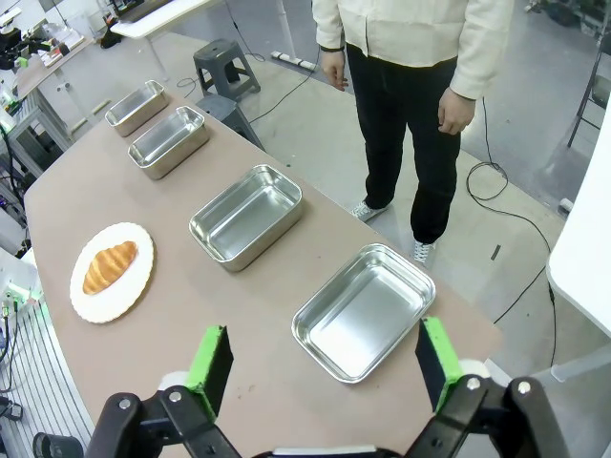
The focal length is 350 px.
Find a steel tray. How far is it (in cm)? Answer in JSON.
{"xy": [368, 307], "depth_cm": 50.1}
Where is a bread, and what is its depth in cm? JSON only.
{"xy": [111, 262], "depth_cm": 59.6}
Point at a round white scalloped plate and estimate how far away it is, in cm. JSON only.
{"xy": [100, 307], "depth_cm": 57.3}
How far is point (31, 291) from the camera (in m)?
0.806
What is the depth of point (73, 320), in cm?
58.4
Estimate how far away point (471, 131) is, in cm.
180.7
